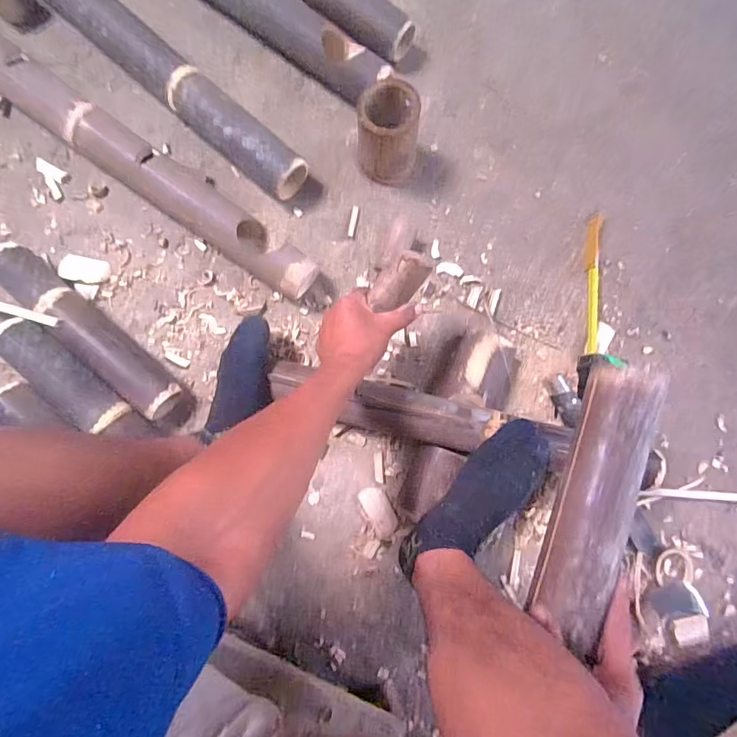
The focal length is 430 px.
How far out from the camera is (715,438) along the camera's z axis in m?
0.68

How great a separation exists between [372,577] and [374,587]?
0.01 meters

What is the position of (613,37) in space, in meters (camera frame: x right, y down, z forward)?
(0.423, -0.571, 0.748)

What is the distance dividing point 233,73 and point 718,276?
86.1 centimetres

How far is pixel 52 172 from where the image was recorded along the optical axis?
646mm

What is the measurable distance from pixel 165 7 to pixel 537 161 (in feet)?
2.11

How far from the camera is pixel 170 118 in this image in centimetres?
68.1

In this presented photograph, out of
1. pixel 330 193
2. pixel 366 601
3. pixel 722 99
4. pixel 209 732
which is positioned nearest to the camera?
pixel 209 732

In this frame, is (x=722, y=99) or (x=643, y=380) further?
(x=722, y=99)

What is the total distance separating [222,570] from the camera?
0.27 m

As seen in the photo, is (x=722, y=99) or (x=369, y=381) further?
(x=722, y=99)

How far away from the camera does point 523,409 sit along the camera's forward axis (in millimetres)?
657

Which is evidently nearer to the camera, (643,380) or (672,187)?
(643,380)

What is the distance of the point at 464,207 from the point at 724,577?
26.92 inches

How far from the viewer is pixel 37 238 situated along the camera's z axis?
0.63 metres

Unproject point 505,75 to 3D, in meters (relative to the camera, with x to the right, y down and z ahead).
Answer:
(0.228, -0.488, 0.723)

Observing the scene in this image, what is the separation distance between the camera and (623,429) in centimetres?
42.9

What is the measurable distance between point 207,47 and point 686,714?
117.1 cm

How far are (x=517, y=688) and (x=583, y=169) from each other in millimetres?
743

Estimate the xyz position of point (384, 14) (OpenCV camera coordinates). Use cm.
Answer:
(2.4, -54.6, 66.9)

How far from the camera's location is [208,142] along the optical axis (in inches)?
26.12

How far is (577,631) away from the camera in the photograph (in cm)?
39.8

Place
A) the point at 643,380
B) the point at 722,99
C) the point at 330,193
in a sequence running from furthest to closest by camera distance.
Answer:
1. the point at 722,99
2. the point at 330,193
3. the point at 643,380
